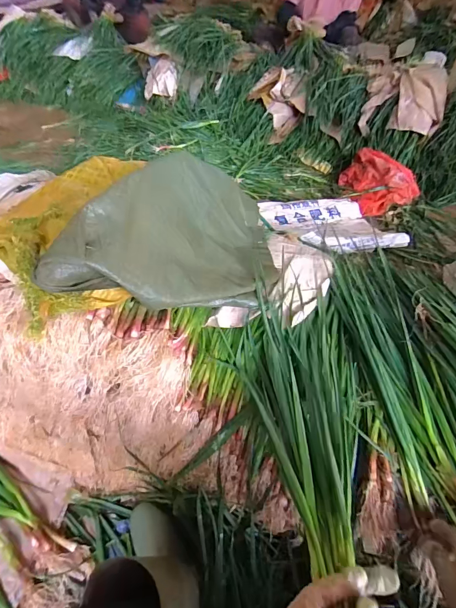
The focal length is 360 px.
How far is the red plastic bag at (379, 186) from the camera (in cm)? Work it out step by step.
Endpoints: (362, 148), (407, 204)
Physical span ≈ 34.0 cm
Span in pixels = √((407 − 362)² + (204 − 148)²) = 72 px
Depth = focal length × physical span / span in pixels = 360 × 34.0 / 72 = 170.0 cm
